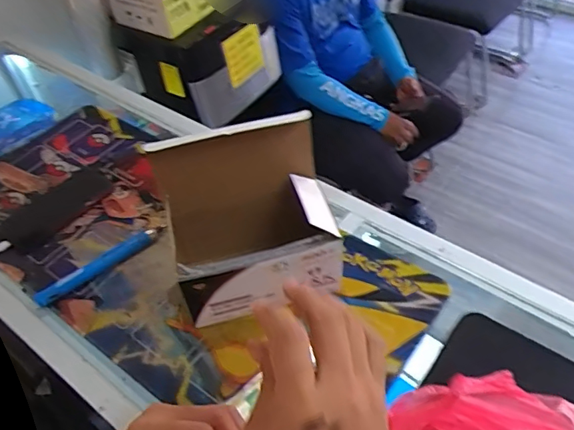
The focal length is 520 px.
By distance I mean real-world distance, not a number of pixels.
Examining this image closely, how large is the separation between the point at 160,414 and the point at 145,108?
62.0 centimetres

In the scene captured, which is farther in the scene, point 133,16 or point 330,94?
point 330,94

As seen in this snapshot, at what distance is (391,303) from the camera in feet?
1.964

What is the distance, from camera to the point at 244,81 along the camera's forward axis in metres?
1.259

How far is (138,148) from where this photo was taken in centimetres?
82.0

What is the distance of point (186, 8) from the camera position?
114.8 cm

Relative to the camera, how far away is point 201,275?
53.9 cm

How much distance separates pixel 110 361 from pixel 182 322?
0.089m

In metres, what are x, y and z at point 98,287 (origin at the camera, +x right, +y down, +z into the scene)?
(-0.238, 0.091, 0.658)

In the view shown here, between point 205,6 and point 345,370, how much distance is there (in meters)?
1.077

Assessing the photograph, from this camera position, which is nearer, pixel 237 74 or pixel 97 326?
pixel 97 326

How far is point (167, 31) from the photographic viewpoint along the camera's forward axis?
46.22 inches

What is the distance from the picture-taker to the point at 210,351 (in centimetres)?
58.3

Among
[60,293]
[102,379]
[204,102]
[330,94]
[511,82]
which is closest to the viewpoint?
[102,379]

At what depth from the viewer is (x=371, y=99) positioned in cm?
161.8

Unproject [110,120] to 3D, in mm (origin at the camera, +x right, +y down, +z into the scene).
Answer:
(-304, -163, 899)

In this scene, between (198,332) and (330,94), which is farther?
(330,94)

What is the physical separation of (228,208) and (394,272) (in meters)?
0.214

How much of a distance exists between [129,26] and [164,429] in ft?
3.403

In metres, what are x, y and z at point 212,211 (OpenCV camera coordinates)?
(-0.084, -0.004, 0.589)

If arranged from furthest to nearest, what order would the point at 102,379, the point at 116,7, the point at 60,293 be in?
1. the point at 116,7
2. the point at 60,293
3. the point at 102,379

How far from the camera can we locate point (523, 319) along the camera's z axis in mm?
595

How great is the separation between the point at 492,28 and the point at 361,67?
2.969 ft
